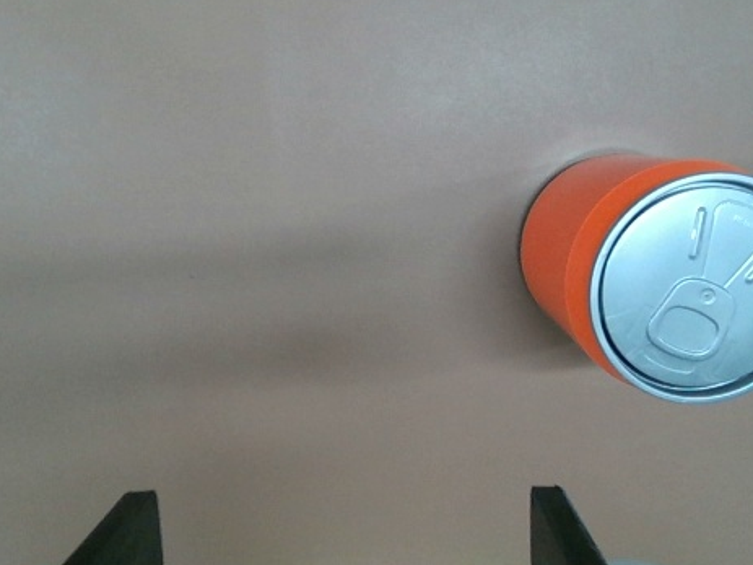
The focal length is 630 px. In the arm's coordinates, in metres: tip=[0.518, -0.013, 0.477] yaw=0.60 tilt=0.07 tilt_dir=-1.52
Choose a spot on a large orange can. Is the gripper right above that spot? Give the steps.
Large orange can: pixel (669, 272)
Where the gripper would land: (390, 242)
Error right in the picture ≈ 0.201 m
Error up in the picture ≈ 0.003 m
Picture right, in the arm's axes = (cos(yaw), sin(yaw)) = (cos(0.60), sin(0.60)) = (0.825, 0.565)
Picture up, in the arm's axes = (-sin(yaw), cos(yaw)) = (-0.565, 0.825)
Move = error right × picture right + error up × picture up = 0.201 × (0.825, 0.565) + 0.003 × (-0.565, 0.825) = (0.164, 0.116) m
Target = tip + move = (0.518, -0.013) + (0.164, 0.116) = (0.682, 0.103) m
Length of the move = √(0.164² + 0.116²) = 0.201 m
Lined up (within 0.02 m)? 0.201 ≥ 0.02, so no
